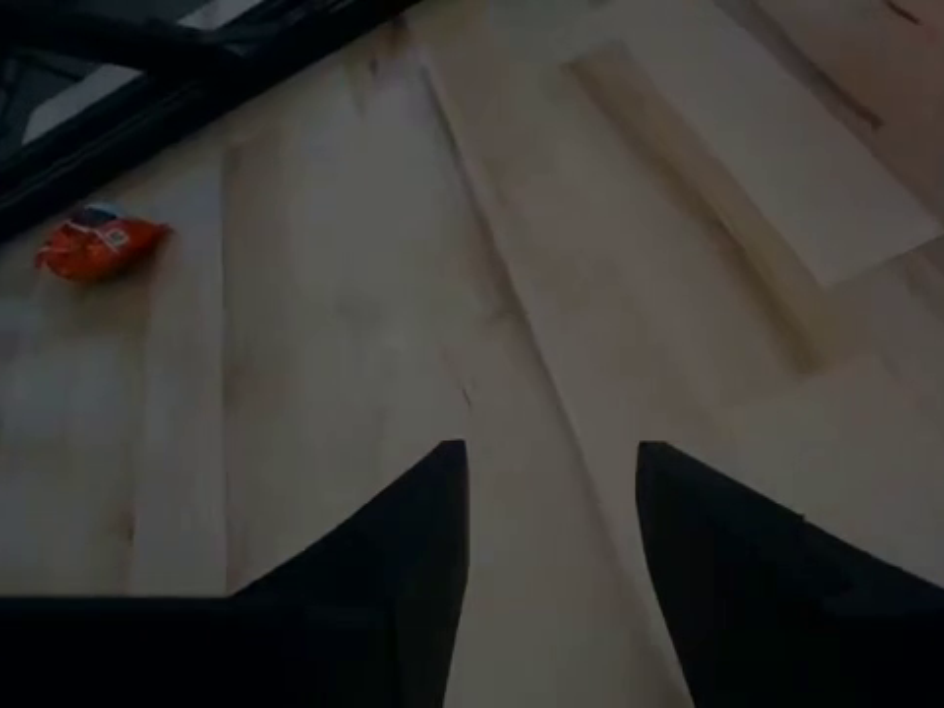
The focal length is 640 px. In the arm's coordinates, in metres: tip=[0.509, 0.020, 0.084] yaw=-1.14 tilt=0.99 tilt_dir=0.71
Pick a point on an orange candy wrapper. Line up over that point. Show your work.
Orange candy wrapper: pixel (103, 242)
Spot straight below the gripper: (662, 586)
Offset right in the picture ≈ -0.261 m
Offset up in the picture ≈ 0.191 m
Picture right, in the arm's axes = (cos(yaw), sin(yaw)) = (cos(-1.14), sin(-1.14)) = (0.418, -0.909)
Picture up, in the arm's axes = (-sin(yaw), cos(yaw)) = (0.909, 0.418)
Move = offset right * picture right + offset up * picture up = -0.261 * (0.418, -0.909) + 0.191 * (0.909, 0.418) = (0.065, 0.317) m
Target = tip + move = (0.509, 0.020) + (0.065, 0.317) = (0.574, 0.337) m
Length of the move = sqrt(0.065^2 + 0.317^2) = 0.324 m
Lined up before the move (within 0.02 m)? 0.324 >= 0.02, so no
